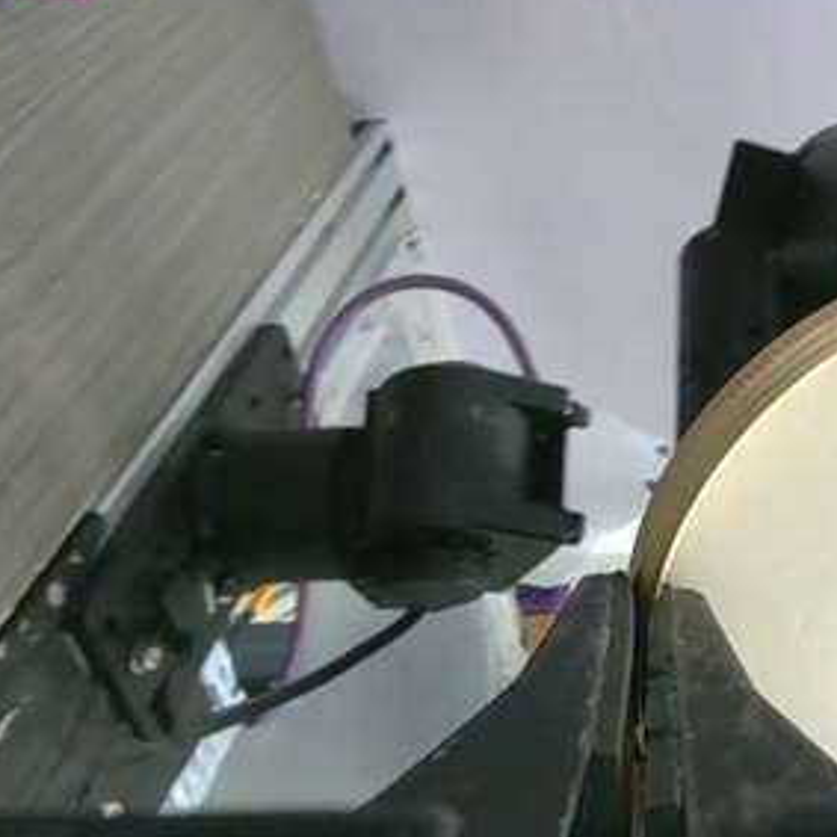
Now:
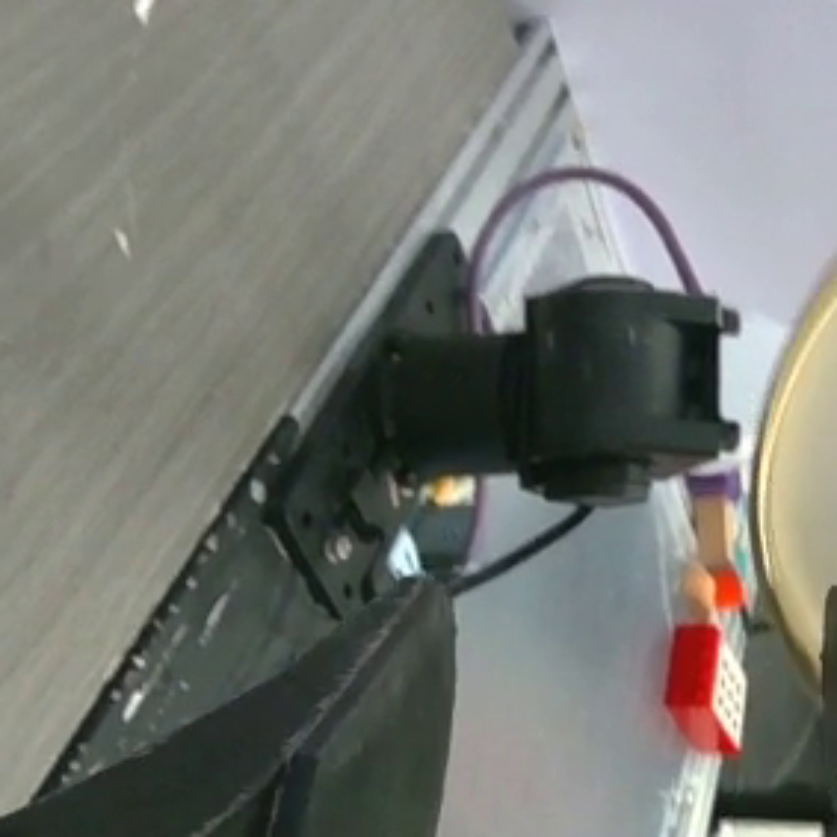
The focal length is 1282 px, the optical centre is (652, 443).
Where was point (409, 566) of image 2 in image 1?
[224, 681]
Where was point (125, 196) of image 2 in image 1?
out of view
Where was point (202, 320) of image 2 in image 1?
[0, 402]
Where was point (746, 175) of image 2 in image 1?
[585, 283]
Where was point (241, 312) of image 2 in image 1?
[44, 395]
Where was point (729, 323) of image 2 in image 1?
[577, 416]
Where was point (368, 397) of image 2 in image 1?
[184, 495]
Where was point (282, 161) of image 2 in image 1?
[98, 237]
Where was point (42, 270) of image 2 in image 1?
out of view
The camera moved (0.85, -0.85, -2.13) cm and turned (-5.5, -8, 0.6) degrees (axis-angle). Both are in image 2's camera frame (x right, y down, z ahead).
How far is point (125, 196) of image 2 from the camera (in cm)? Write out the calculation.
Match in image 1: out of view, so can't triangulate
Estimated depth ≈ 41.7 cm
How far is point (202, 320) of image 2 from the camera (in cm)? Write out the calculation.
Match in image 1: (0, 402)
Lens distortion: small
Corrected for the turn = (0, 402) rotated by (5.5, 8, -0.6) degrees = (207, 289)
Disparity in y = 289 − 320 = -31 px
Pixels from centre = 289 − 443 = -154 px
Depth = (focal length × move down − pixels from centre × move ahead) / disparity = (1282 × (-0.85) − (-154) × (-2.13)) / (-31) = (-1089.7 − 328.02) / (-31) = -1417.72 / (-31) = 45.7 cm
